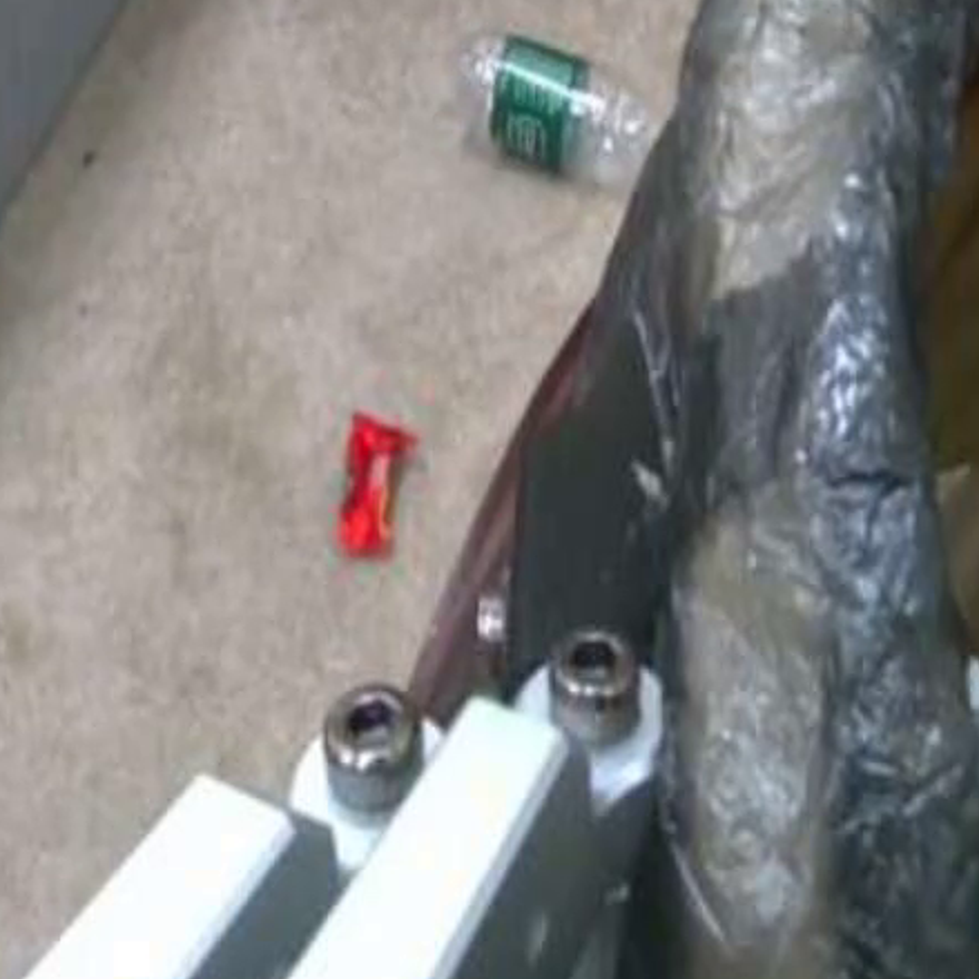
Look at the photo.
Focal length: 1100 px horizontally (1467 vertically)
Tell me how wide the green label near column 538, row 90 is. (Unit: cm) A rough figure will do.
6
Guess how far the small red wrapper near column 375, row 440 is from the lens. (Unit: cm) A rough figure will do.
61
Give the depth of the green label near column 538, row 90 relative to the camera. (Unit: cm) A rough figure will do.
71
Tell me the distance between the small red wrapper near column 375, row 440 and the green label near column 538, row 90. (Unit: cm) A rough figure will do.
22
